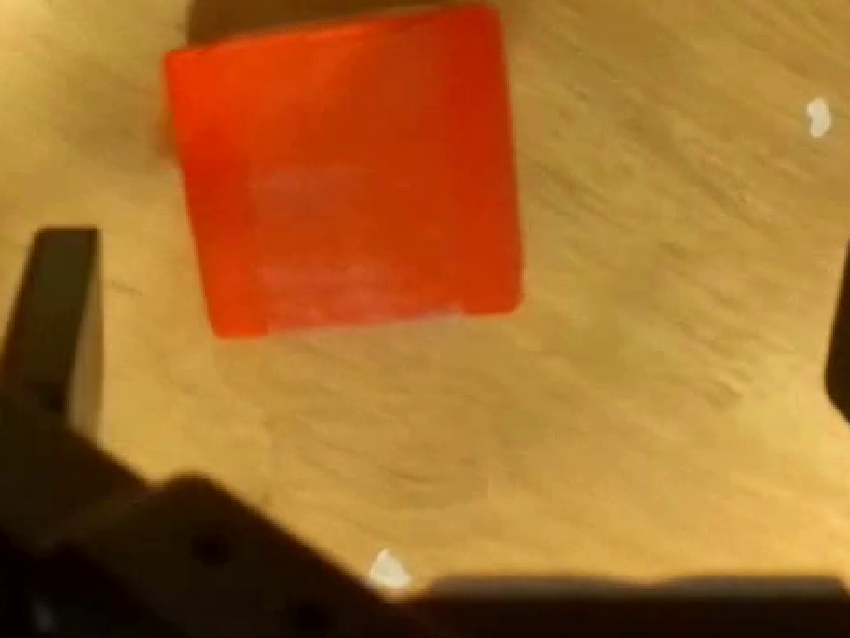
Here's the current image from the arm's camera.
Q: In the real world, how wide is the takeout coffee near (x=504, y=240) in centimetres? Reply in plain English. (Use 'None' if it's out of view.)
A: None
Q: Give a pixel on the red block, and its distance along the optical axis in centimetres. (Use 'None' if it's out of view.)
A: (x=353, y=178), 16.6 centimeters
